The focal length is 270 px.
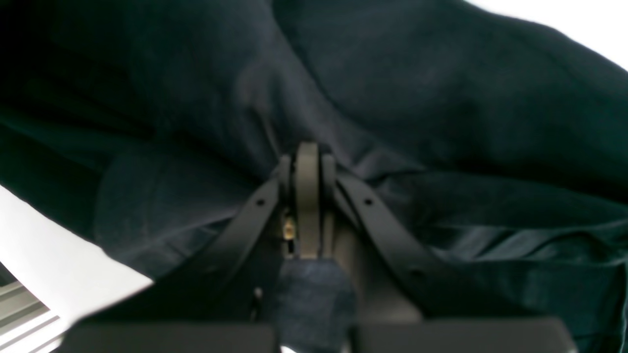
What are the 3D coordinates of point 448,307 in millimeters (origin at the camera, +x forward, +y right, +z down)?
(48, 24, 23)

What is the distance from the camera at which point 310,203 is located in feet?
0.31

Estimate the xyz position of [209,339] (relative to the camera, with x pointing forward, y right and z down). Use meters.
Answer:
(0.036, -0.014, 0.022)

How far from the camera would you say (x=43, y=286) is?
0.706ft

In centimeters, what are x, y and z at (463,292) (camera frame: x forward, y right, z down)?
(5.2, 2.9, 2.2)

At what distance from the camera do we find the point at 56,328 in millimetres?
274

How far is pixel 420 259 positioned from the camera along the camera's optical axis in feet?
0.20

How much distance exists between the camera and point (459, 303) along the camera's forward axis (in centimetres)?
4.9

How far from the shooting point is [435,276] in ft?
0.18

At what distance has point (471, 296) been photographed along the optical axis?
0.05 meters

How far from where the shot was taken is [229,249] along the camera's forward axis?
6.3cm

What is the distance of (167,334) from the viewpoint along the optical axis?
0.04 metres
